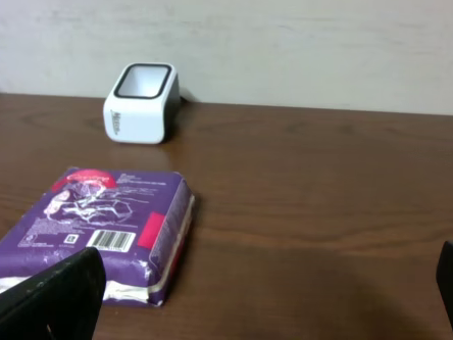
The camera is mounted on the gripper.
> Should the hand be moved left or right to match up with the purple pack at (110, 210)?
left
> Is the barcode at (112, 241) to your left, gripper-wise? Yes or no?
yes
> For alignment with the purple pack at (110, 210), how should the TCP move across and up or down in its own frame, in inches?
5.0 in to the left, then 3.2 in down
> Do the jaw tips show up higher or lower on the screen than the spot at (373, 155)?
lower
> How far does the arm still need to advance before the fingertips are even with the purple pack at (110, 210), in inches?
6.0 in
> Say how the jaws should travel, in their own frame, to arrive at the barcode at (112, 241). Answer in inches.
4.4 in to the left, then 3.4 in down, then 4.8 in forward
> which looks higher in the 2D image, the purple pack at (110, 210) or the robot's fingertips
the purple pack at (110, 210)
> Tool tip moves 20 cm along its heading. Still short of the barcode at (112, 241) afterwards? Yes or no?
no
